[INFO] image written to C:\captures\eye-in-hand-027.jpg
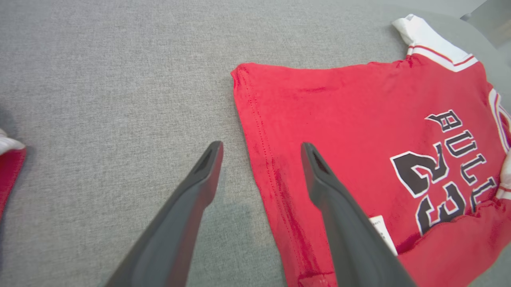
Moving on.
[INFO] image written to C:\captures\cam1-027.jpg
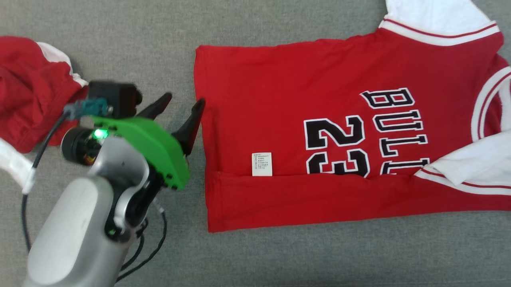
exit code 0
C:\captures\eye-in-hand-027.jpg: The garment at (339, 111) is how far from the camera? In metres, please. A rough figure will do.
0.20 m.
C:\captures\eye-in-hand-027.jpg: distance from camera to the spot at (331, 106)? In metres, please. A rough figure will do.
0.20 m.
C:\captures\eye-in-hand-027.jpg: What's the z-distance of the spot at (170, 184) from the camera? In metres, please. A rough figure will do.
0.14 m.
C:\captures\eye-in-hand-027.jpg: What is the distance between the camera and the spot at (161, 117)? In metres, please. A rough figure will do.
0.16 m.
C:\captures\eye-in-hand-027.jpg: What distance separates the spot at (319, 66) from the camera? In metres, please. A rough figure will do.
0.22 m.
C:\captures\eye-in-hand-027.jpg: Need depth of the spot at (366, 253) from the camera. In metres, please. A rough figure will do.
0.06 m.
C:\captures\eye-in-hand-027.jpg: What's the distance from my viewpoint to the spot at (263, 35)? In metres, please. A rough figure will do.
0.22 m.
